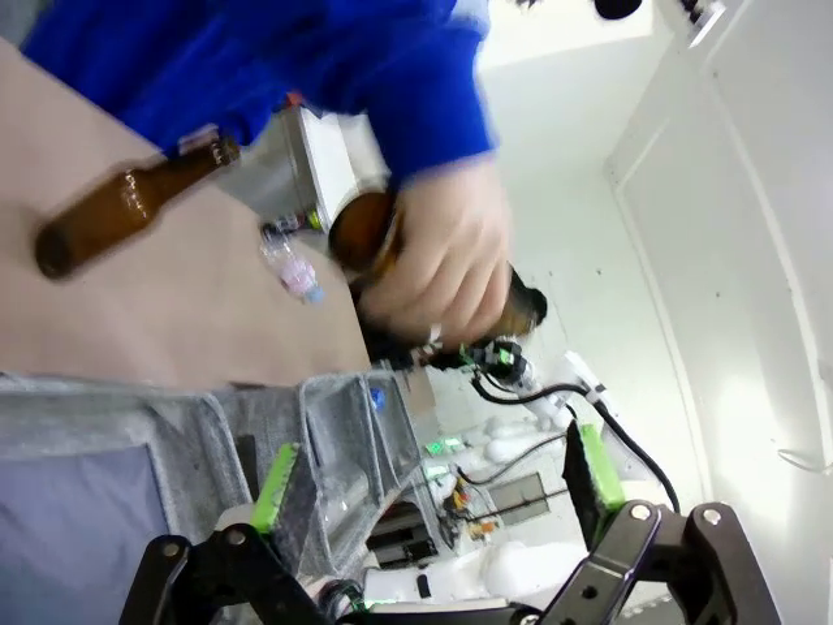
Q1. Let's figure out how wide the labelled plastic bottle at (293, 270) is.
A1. 2.2 inches.

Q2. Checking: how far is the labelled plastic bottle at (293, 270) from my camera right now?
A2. 31.5 inches.

